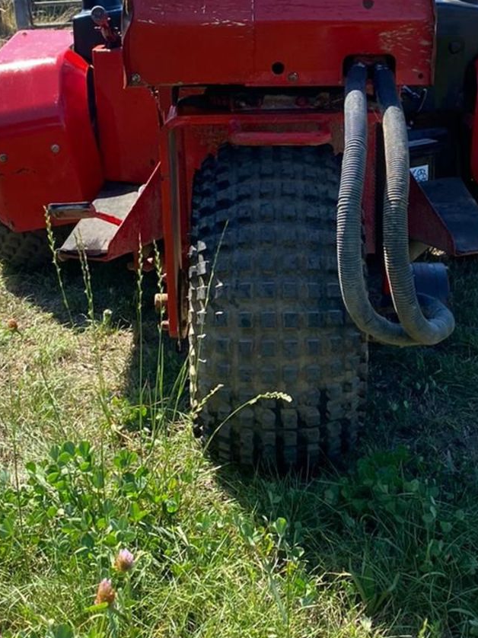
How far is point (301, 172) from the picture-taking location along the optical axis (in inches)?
80.3

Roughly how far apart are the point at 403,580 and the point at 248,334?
559mm

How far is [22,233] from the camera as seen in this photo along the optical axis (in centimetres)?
351

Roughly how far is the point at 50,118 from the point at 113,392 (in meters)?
0.90

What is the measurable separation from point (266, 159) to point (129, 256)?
60.3 inches

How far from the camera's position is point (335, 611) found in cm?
187

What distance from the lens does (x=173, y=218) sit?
225cm

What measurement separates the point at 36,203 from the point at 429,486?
1.61m

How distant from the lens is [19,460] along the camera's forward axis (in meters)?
2.41

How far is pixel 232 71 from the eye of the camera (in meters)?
1.92

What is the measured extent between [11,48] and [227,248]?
1.81 m

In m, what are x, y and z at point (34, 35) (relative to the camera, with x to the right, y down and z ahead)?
(-0.75, -1.04, 3.60)

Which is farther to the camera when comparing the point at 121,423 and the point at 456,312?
the point at 456,312

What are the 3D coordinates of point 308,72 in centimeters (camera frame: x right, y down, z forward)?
(14, -48, 192)

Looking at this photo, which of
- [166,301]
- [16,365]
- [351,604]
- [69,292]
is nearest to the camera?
[351,604]

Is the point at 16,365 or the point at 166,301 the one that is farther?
the point at 16,365

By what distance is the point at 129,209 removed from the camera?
2757 mm

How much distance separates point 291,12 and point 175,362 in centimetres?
124

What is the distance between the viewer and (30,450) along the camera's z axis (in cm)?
241

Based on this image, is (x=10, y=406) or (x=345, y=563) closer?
(x=345, y=563)

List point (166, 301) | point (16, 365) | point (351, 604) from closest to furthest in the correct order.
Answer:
point (351, 604), point (166, 301), point (16, 365)

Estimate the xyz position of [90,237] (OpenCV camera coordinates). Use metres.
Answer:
(-0.44, -0.24, 2.94)

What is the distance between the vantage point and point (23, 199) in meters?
3.15
